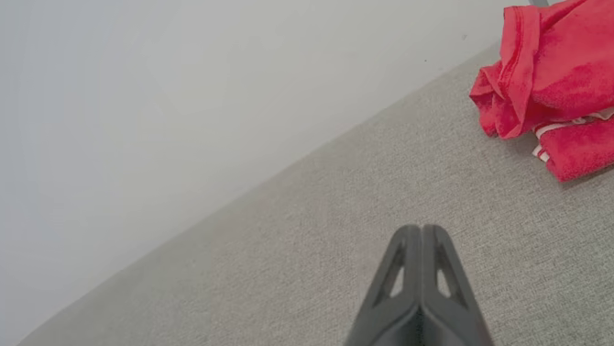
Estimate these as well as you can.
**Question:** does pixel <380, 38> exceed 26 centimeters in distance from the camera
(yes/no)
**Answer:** yes

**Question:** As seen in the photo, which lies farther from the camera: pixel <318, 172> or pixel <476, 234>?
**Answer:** pixel <318, 172>

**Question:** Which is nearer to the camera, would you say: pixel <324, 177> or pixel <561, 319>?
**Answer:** pixel <561, 319>

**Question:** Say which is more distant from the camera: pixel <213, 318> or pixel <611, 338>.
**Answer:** pixel <213, 318>

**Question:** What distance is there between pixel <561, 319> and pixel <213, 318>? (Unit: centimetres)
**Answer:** 25.6 centimeters

